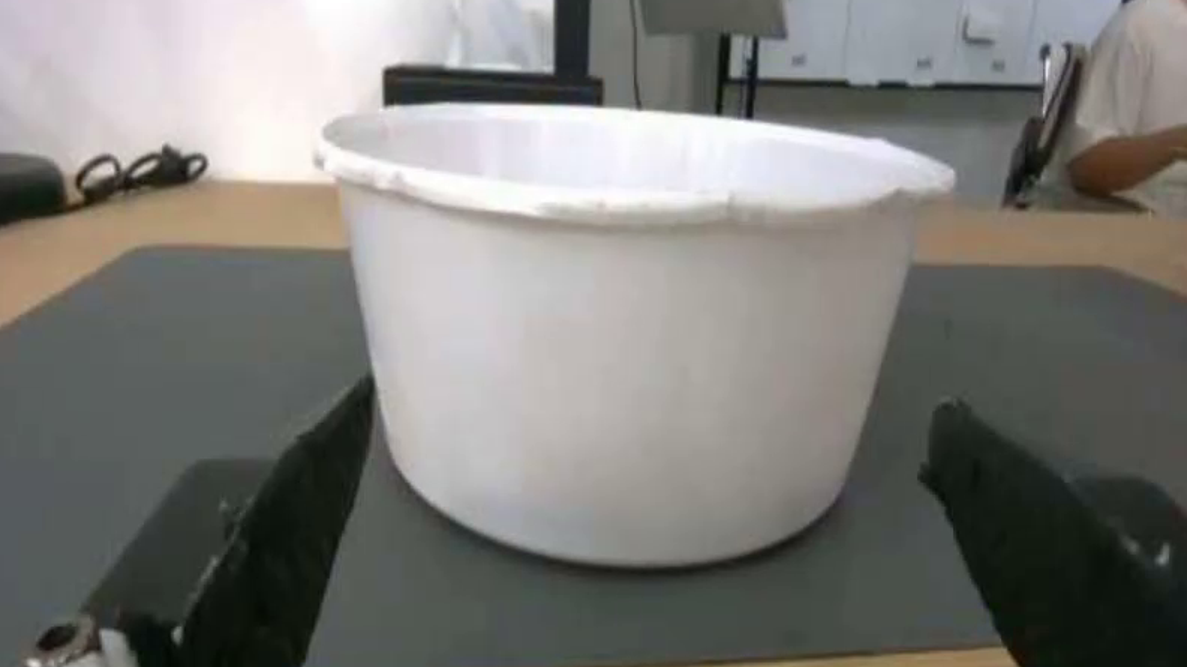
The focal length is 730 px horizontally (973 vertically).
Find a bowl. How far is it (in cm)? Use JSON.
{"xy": [631, 334], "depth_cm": 21.3}
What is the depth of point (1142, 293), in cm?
57.3
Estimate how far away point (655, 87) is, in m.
2.925
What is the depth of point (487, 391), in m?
0.225
